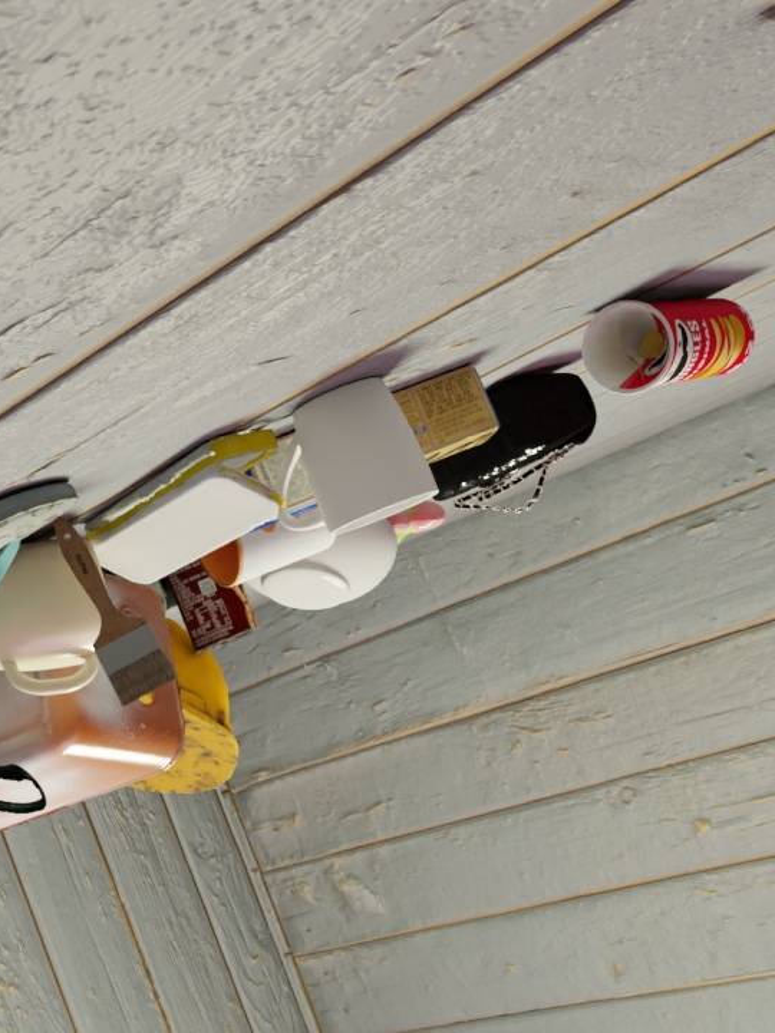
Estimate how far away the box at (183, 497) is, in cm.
97.1
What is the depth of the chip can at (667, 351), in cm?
106.0
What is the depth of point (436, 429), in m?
0.981
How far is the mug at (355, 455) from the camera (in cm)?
91.5
